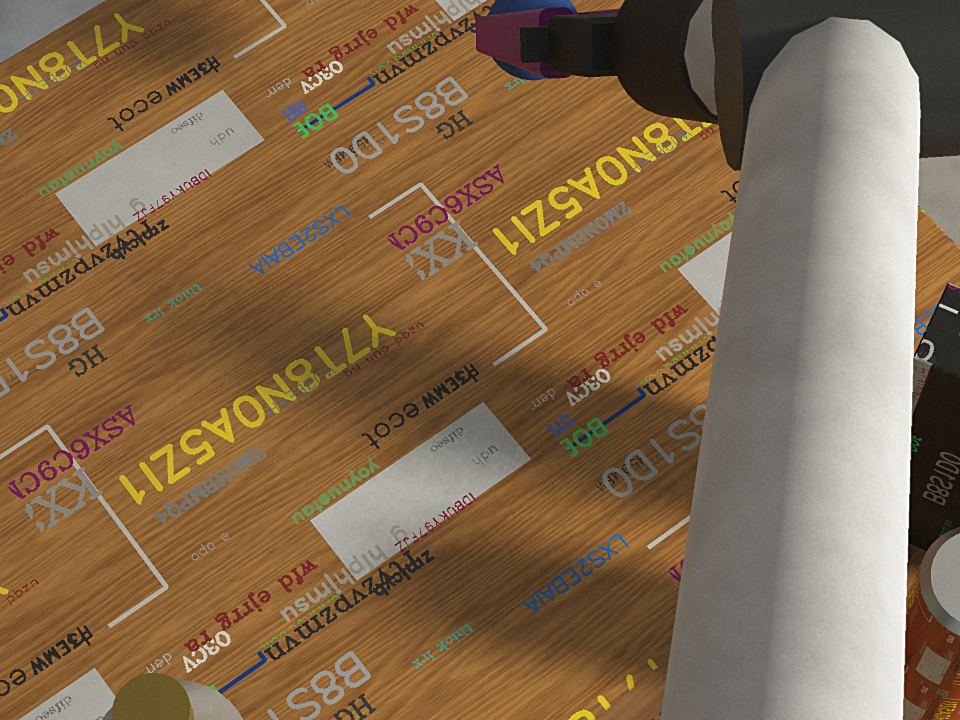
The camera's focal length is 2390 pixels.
Question: Does the camera see the spot at pixel column 921, row 473 from a shorter distance than the spot at pixel column 953, row 10?
a: Yes b: No
Answer: b

Question: What distance separates the spot at pixel column 512, row 66 from the camera?
a: 115.6 centimeters b: 57.1 centimeters
Answer: a

Question: So how far is the spot at pixel column 921, row 507 from the spot at pixel column 910, row 641?
a: 2.8 centimeters b: 9.2 centimeters c: 5.0 centimeters d: 1.5 centimeters
Answer: b

Question: is the spot at pixel column 947, row 324 nearer to camera compared to the spot at pixel column 787, row 697
a: No b: Yes
Answer: a

